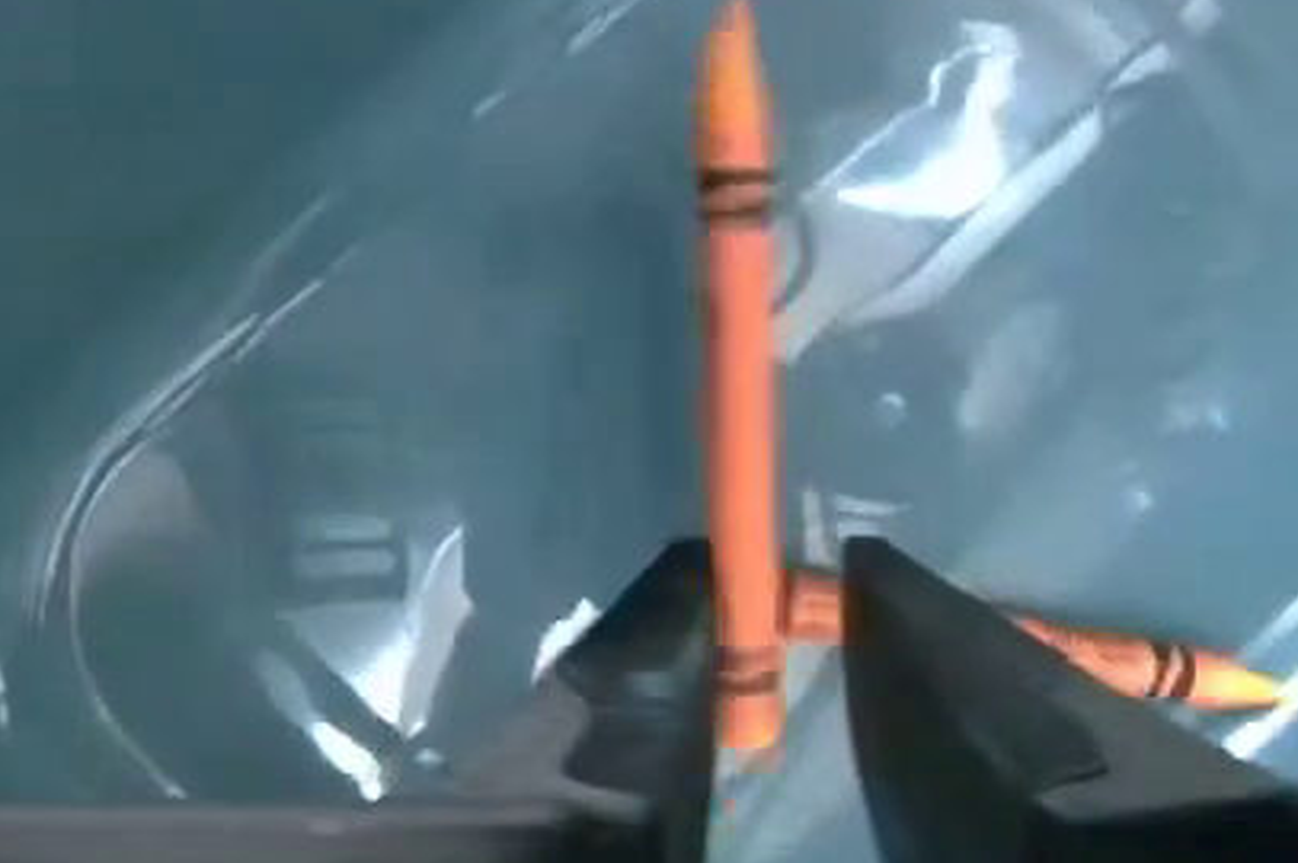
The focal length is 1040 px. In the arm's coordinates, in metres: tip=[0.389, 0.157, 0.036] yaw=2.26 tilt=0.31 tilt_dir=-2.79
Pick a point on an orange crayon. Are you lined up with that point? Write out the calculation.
Orange crayon: pixel (736, 356)
Where the gripper would land: (786, 591)
Offset right in the picture ~ -0.005 m
Offset up in the picture ~ 0.025 m
Picture right, in the arm's axes = (cos(yaw), sin(yaw)) = (cos(2.26), sin(2.26)) = (-0.636, 0.772)
Picture up, in the arm's axes = (-sin(yaw), cos(yaw)) = (-0.772, -0.636)
Move = offset right * picture right + offset up * picture up = -0.005 * (-0.636, 0.772) + 0.025 * (-0.772, -0.636) = (-0.016, -0.020) m
Target = tip + move = (0.389, 0.157) + (-0.016, -0.020) = (0.373, 0.137) m
Length of the move = sqrt((-0.016)**2 + (-0.020)**2) = 0.026 m
Lined up (within 0.02 m)? 0.026 >= 0.02, so no
